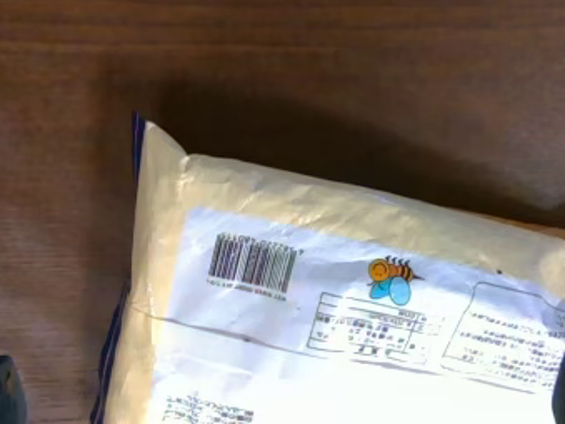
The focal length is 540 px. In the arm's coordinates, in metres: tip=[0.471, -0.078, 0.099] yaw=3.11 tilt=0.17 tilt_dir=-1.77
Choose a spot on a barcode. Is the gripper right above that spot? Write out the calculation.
Barcode: at (252, 262)
Spot straight below the gripper: (284, 237)
Gap right in the picture ≈ -0.010 m
Gap up in the picture ≈ -0.008 m
Picture right, in the arm's axes = (cos(yaw), sin(yaw)) = (cos(3.11), sin(3.11)) = (-1.000, 0.032)
Picture up, in the arm's axes = (-sin(yaw), cos(yaw)) = (-0.032, -1.000)
Move = gap right · picture right + gap up · picture up = -0.010 · (-1.000, 0.032) + (-0.008) · (-0.032, -1.000) = (0.010, 0.008) m
Goal = tip + move = (0.471, -0.078) + (0.010, 0.008) = (0.481, -0.070) m
Length of the move = √(0.010² + 0.008²) = 0.013 m
Lined up (within 0.02 m)? 0.013 < 0.02, so yes
